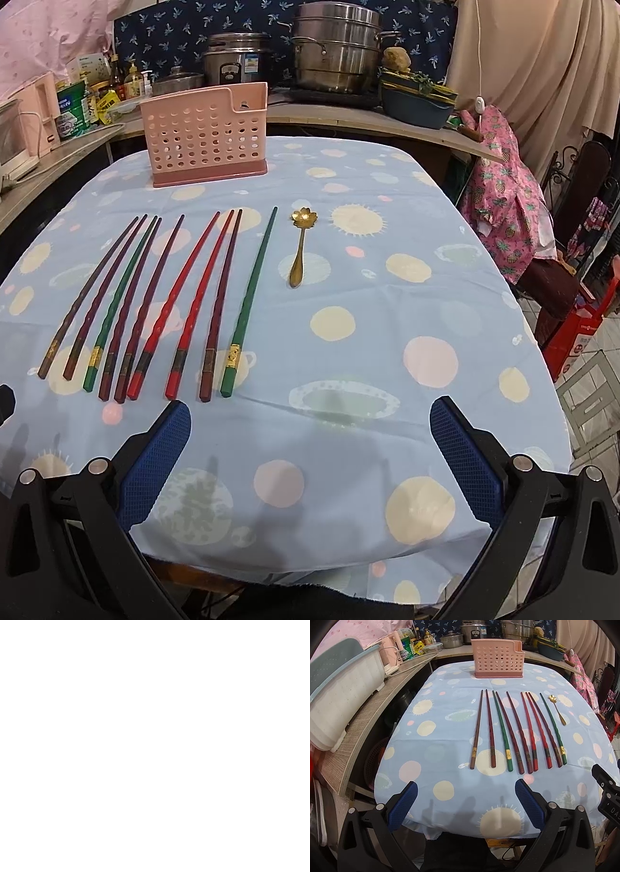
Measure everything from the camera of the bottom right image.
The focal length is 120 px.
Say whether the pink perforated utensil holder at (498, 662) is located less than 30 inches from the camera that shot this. Yes
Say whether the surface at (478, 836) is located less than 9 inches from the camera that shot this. Yes
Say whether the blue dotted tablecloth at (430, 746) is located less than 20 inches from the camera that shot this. Yes
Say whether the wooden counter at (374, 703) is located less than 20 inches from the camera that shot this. Yes
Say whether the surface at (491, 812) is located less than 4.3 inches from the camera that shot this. No
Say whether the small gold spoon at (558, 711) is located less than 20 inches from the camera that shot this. Yes
